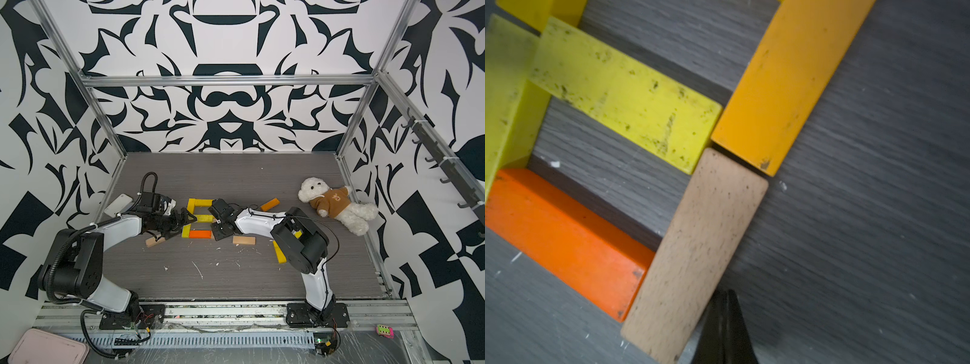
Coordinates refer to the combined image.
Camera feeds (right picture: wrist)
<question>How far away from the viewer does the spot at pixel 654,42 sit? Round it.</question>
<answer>Roughly 4 inches from the viewpoint.</answer>
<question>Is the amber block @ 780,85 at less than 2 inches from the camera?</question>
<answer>Nope.</answer>
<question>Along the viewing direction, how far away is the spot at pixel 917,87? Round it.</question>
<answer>About 3 inches from the camera.</answer>
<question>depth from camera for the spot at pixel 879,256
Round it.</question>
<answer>It's about 3 inches away.</answer>
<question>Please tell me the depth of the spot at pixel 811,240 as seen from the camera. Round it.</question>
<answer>That's 4 inches.</answer>
